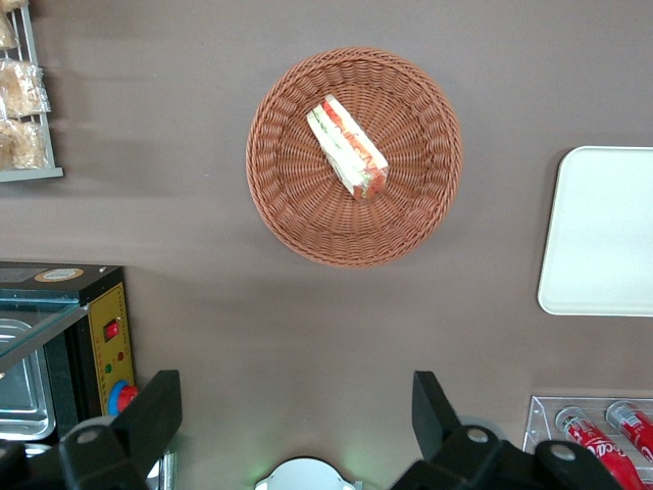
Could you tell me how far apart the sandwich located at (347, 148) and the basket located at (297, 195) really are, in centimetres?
13.0 cm
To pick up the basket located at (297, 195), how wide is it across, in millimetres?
291 mm
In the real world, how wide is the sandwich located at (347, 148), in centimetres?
5.6 cm
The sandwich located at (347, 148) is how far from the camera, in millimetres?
493 mm
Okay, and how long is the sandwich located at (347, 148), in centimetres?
14.7 cm
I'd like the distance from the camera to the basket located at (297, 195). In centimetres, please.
59.2 cm
